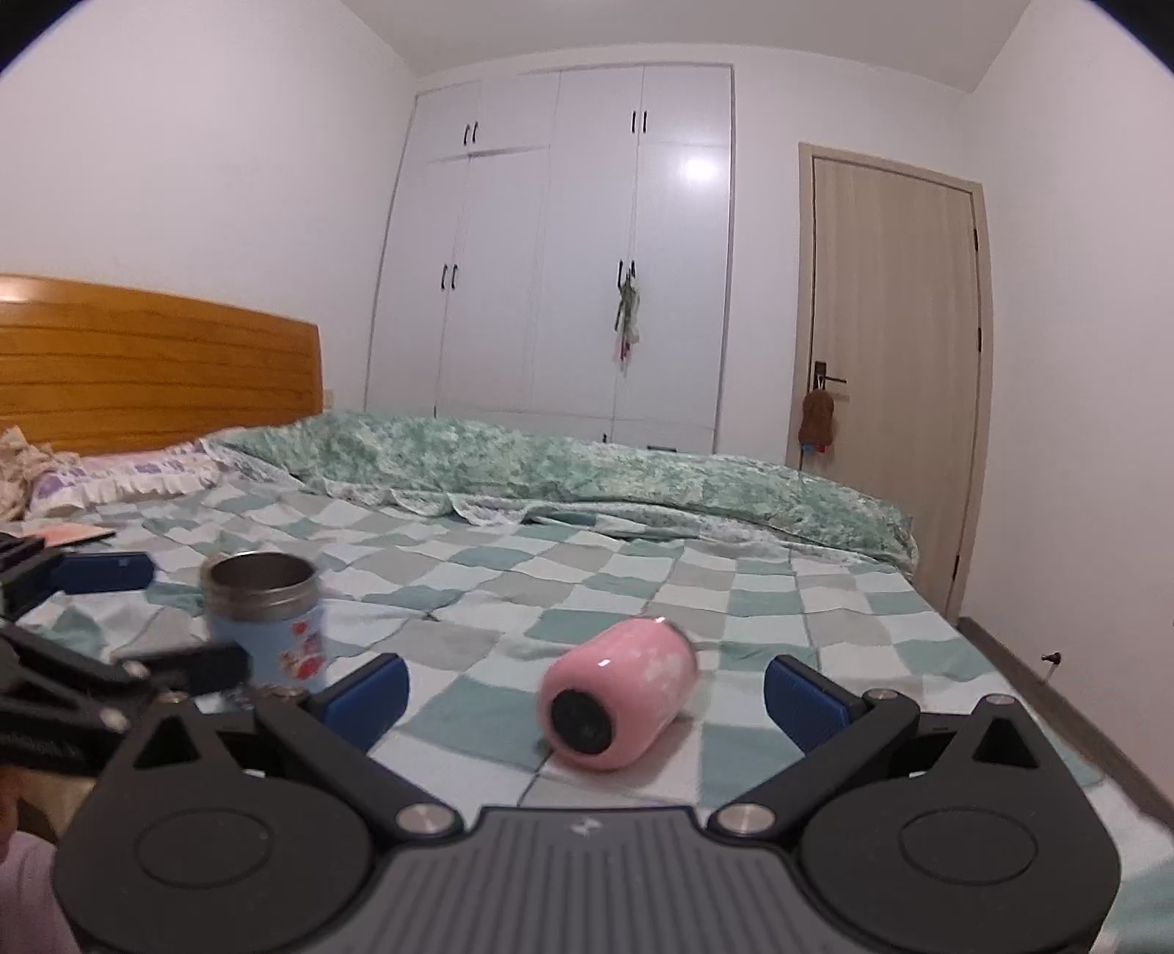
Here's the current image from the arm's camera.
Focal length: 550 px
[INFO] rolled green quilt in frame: yes
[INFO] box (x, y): not in this picture
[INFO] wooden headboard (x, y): (147, 360)
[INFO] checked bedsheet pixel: (602, 573)
